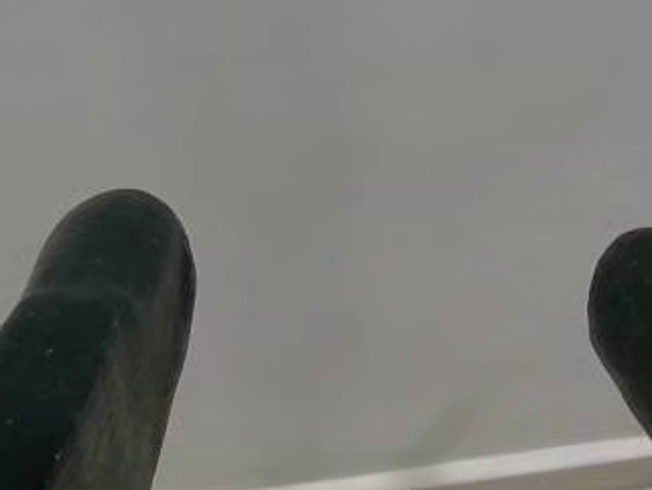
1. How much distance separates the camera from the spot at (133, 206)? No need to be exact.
About 95 mm
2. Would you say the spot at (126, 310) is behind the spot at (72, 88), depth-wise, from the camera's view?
No
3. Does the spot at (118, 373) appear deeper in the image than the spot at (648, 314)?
No
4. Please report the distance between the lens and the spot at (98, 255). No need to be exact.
About 81 mm
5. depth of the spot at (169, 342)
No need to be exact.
About 93 mm
